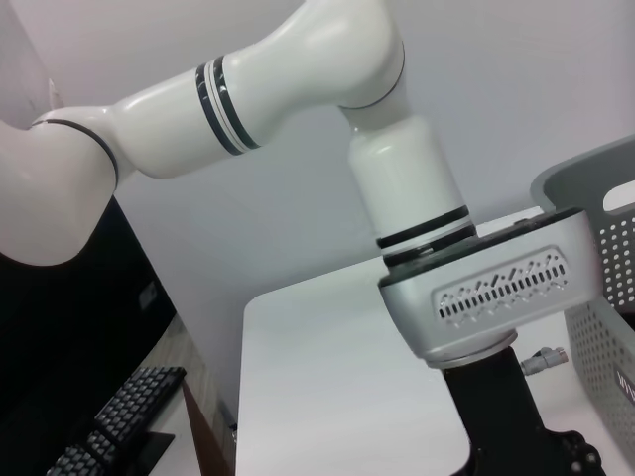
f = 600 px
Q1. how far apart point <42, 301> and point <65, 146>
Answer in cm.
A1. 51.6 cm

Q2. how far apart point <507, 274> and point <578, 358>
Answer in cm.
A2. 23.9 cm

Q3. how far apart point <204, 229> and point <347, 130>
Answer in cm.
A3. 23.9 cm

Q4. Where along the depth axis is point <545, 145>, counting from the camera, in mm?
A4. 793 mm

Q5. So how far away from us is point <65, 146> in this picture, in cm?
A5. 37.0 cm

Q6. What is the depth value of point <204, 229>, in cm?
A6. 82.9 cm

